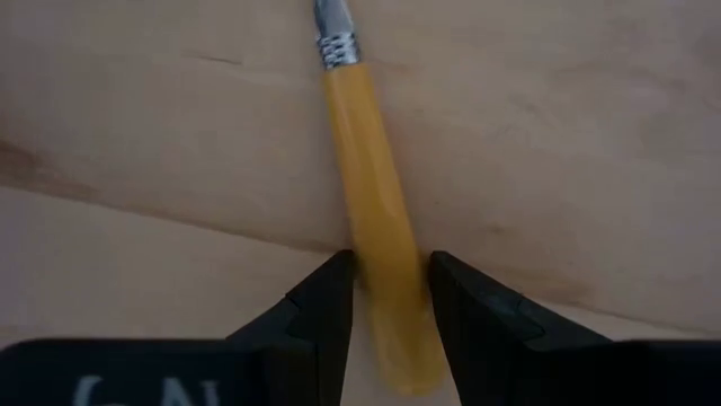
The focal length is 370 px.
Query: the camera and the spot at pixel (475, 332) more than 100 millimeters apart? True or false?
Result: false
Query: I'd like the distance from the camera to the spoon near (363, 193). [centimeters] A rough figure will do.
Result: Somewhere near 10 centimeters.
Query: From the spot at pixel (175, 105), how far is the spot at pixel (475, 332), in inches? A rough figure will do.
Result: About 4 inches.
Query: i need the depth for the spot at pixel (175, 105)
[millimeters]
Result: Depth: 110 millimeters.
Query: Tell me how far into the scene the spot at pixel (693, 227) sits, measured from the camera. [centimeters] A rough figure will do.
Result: 11 centimeters, roughly.
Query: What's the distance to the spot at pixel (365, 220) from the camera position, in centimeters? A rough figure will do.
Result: Depth: 10 centimeters.
